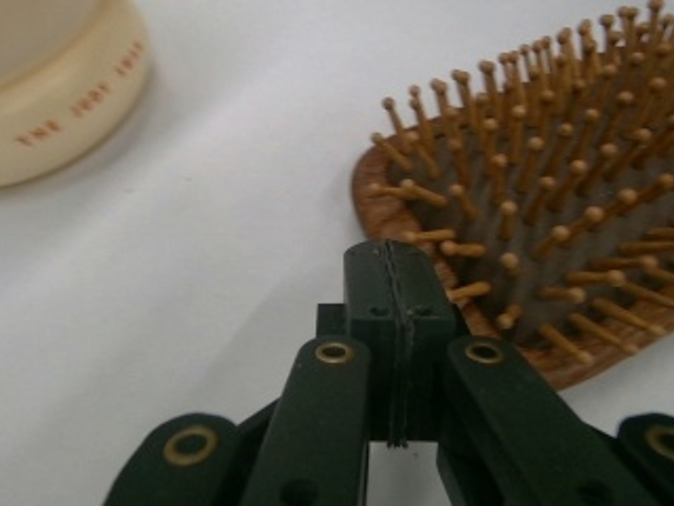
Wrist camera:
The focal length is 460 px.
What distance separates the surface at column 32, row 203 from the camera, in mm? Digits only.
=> 149
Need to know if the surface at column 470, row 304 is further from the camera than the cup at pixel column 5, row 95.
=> No.
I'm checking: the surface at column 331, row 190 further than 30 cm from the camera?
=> No.
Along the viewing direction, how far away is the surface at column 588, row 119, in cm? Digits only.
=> 10.5
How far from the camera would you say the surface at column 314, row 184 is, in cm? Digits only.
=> 14.7
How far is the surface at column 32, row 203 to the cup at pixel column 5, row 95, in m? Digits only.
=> 0.037
